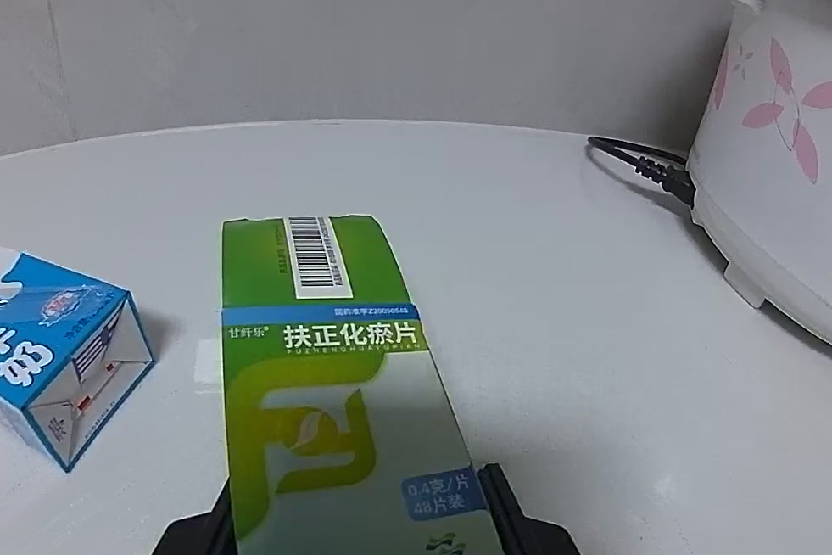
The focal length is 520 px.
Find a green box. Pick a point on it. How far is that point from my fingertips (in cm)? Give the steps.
Where the fingertips would meet: pixel (377, 493), depth ≈ 12.9 cm
Green box: pixel (366, 532), depth ≈ 9.1 cm
Forward = object depth - fingertip depth = 9.1 - 12.9 = -3.8 cm
Right of the fingertips ≈ -0.2 cm
Down from the fingertips ≈ -0.3 cm
Distance = √(forward² + right² + down²) = √((-3.8)² + (-0.2)² + (-0.3)²) = 3.8 cm
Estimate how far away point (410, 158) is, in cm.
34.6
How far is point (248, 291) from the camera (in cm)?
12.5
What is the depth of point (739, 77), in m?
0.218
